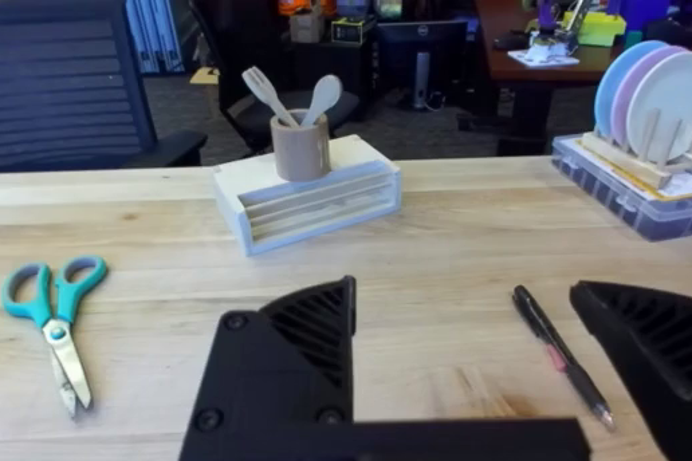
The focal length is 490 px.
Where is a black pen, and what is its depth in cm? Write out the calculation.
Position in the image: (541, 326)
Endpoints: (515, 291), (613, 429)
Apparent size = √((613 - 515)² + (429 - 291)²) = 169 px
Real size ≈ 13.3 cm
Distance = focal length × real size / apparent size = 490 × 13.3 / 169 = 38.6 cm
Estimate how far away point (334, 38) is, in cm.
238.1
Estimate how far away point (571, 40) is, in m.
1.35
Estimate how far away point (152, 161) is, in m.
0.98
